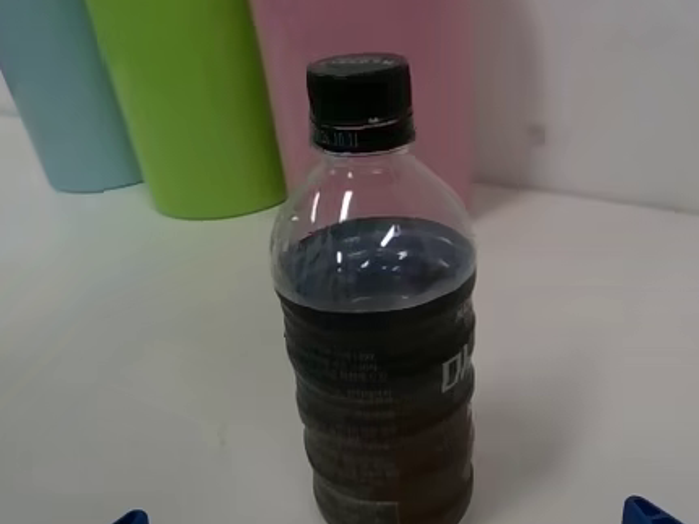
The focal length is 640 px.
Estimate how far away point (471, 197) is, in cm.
52.2
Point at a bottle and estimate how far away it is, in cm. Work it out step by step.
Position in the image: (377, 323)
Opposite edges: (281, 304), (472, 304)
Size in pixels = 472 - 281 = 191 px
True size: about 6.2 cm
Distance = focal length * true size / size in pixels = 640 * 6.2 / 191 = 20.8 cm
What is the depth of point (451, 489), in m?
0.250
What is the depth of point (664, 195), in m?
0.503
